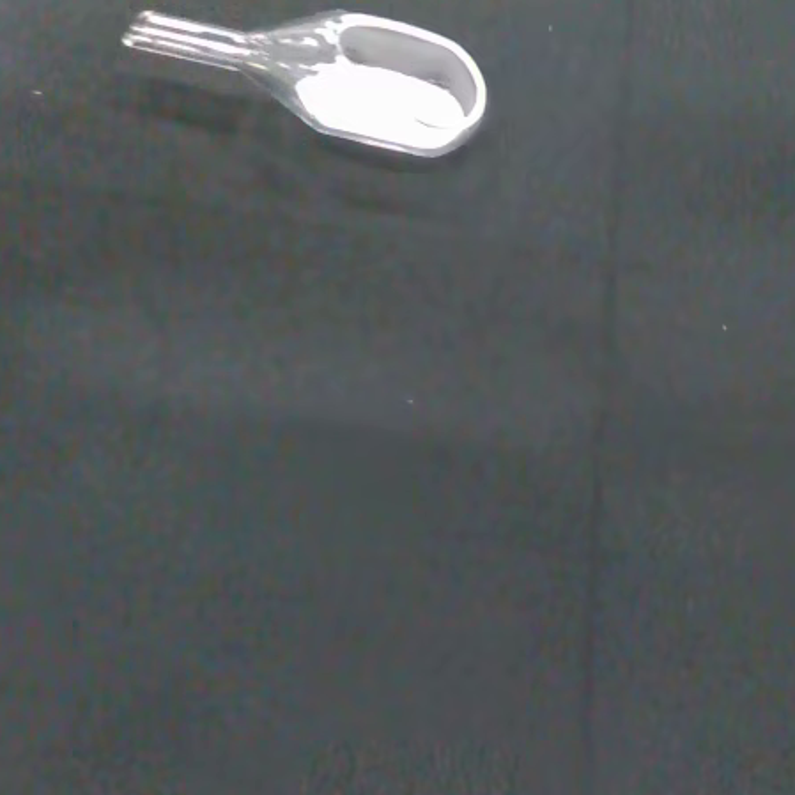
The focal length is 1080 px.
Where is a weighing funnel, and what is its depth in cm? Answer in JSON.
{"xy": [376, 87], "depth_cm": 32.9}
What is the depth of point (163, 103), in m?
0.322
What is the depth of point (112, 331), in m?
0.291
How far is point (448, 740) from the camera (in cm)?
25.9
